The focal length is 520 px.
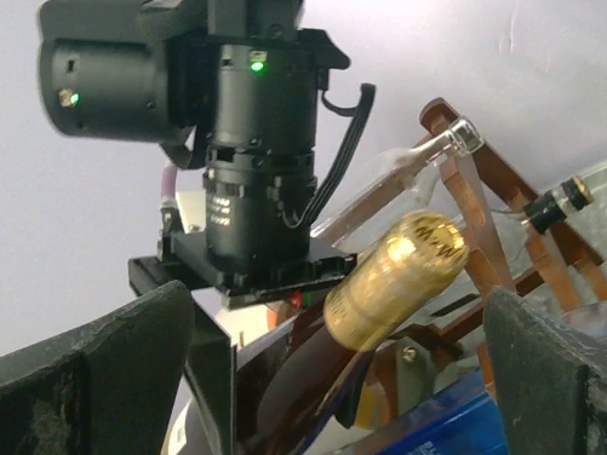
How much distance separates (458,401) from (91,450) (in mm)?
269

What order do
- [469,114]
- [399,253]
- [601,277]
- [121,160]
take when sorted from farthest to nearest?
[121,160] > [469,114] > [601,277] > [399,253]

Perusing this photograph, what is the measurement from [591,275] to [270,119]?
1.414 feet

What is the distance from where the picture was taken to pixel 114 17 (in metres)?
0.25

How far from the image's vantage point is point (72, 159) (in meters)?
0.75

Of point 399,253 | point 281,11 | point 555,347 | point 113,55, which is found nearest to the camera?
point 555,347

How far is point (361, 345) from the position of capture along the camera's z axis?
0.22 m

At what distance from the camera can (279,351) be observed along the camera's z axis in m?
0.26

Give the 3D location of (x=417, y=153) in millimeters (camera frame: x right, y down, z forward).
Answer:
(97, -63, 436)

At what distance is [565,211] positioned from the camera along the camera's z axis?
0.43m

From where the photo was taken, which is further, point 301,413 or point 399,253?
point 301,413

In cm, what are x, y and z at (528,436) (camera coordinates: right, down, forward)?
(4.8, 4.4, 10.5)

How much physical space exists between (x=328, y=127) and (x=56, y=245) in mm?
422

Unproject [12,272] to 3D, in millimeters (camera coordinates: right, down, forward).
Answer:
(-346, 55, 663)

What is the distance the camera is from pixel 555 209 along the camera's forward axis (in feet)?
1.43

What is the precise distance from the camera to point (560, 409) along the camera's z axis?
0.291 feet

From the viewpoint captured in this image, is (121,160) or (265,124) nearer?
(265,124)

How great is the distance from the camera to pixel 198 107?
0.27 m

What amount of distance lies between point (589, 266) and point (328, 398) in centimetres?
40.7

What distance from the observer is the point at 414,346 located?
0.64 metres

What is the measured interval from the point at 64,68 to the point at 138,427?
0.19m

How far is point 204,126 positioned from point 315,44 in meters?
0.07

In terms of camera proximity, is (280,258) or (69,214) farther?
(69,214)
